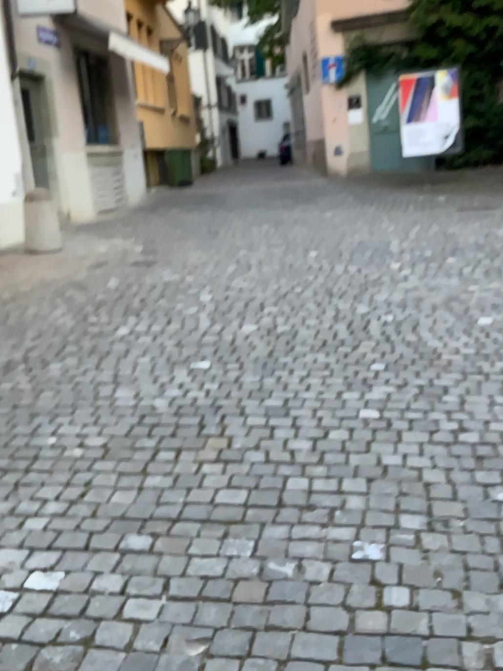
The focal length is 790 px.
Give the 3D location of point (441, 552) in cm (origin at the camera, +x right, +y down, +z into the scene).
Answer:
(56, 64, 237)

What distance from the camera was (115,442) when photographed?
3232mm

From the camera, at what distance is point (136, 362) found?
422 cm

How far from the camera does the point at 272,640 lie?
2.03 m

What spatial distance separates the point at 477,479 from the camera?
2805mm

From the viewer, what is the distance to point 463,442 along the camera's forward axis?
10.2 ft

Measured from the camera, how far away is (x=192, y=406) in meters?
3.57

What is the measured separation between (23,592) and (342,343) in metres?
2.47

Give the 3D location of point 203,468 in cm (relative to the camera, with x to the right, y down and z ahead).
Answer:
(-18, 49, 297)

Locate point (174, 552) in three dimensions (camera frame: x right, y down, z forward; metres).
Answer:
(-0.23, 0.65, 2.44)

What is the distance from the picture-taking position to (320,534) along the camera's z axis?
2494 mm

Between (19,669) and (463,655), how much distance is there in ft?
3.51

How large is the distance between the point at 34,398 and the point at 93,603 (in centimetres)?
171

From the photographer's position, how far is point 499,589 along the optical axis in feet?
7.18

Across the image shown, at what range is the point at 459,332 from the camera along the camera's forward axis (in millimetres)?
4456
